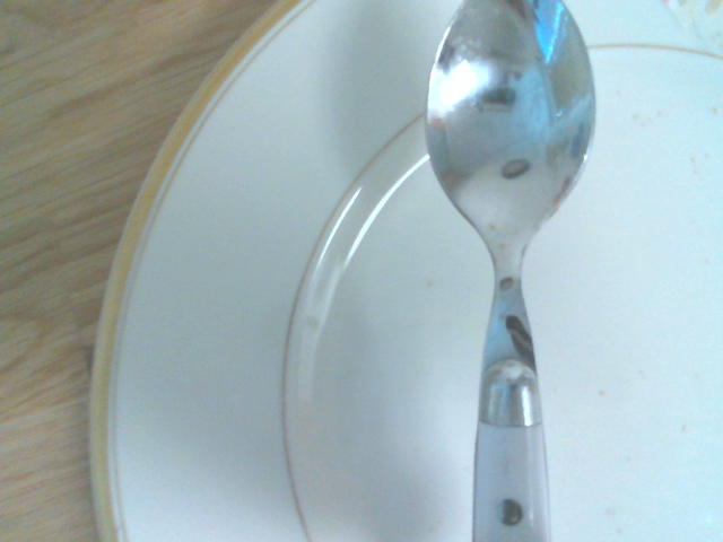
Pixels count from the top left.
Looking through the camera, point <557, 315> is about 17.3 cm away.
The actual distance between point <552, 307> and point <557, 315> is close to 0.2 cm.
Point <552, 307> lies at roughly 17.3 cm from the camera.
